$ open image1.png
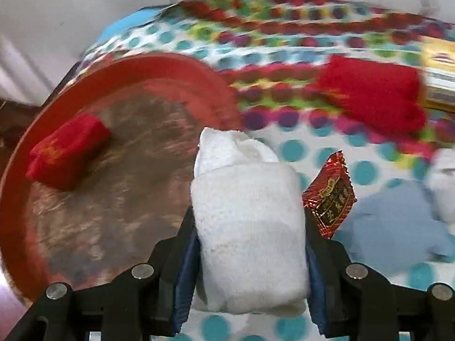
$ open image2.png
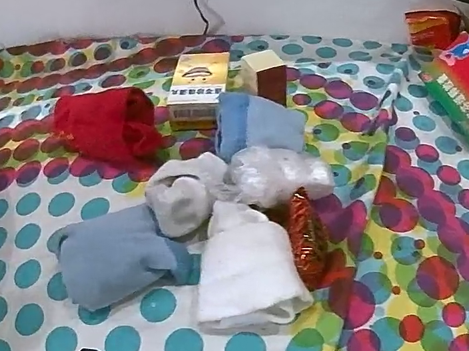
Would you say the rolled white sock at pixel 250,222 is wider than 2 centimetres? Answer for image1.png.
Yes

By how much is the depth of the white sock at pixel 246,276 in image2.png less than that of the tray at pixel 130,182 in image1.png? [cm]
5.9 centimetres

